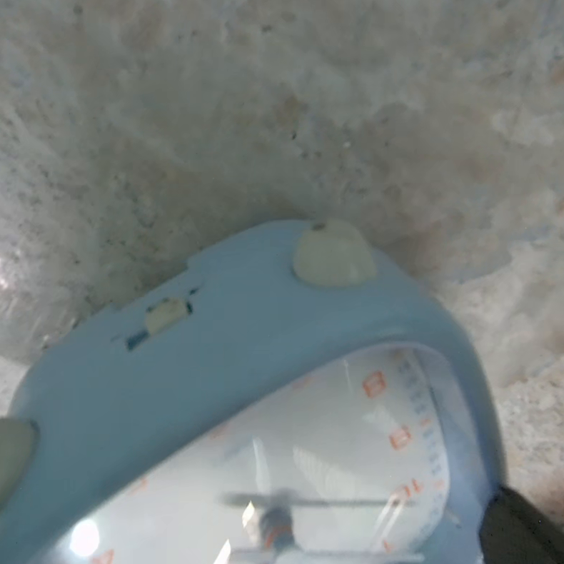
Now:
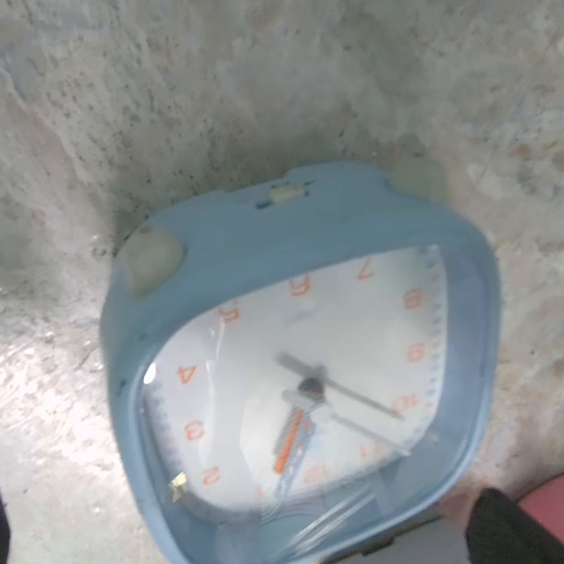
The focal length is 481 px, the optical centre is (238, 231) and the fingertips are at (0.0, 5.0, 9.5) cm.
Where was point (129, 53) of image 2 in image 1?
[2, 133]
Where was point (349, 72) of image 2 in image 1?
[280, 57]
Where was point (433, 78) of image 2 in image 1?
[405, 22]
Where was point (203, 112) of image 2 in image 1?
[110, 168]
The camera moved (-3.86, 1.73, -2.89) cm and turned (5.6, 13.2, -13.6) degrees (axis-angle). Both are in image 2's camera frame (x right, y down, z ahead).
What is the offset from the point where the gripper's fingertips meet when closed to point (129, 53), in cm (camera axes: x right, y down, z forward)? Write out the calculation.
Same point in image 1: (2, 133)
Lens distortion: small
Without the rotation = (2, 133) rotated by (-5.6, -13.2, 13.6) degrees = (-117, 97)
Disparity in x = -117 - 129 = -246 px
Pixels from centre = -117 - 238 = -355 px
Depth = (focal length * move right - pixels from centre * move ahead) / disparity = (481 * (-3.86) - (-355) * (-2.89)) / (-246) = (-1856.66 - 1025.95) / (-246) = -2882.61 / (-246) = 11.7 cm
Right of the camera: about -2.6 cm
Down from the camera: about -4.1 cm
From the fingertips = (right, down, depth) - fingertips = (-2.6, -4.1, 11.7) - (0.0, 5.0, 9.5) = (-2.6, -9.1, 2.2) cm
Between the fingers? no
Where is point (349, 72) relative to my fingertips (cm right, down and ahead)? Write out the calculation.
Same point in image 1: (280, 57)
Lens distortion: small
Without the rotation = (280, 57) rotated by (-5.6, -13.2, 13.6) degrees = (203, 110)
Disparity in x = 203 - 349 = -146 px
Pixels from centre = 203 - 238 = -35 px
Depth = (focal length * move right - pixels from centre * move ahead) / disparity = (481 * (-3.86) - (-35) * (-2.89)) / (-146) = (-1856.66 - 101.15) / (-146) = -1957.81 / (-146) = 13.4 cm
Right of the camera: about 3.1 cm
Down from the camera: about -4.2 cm
From the fingertips = (right, down, depth) - fingertips = (3.1, -4.2, 13.4) - (0.0, 5.0, 9.5) = (3.1, -9.2, 3.9) cm
Between the fingers? no
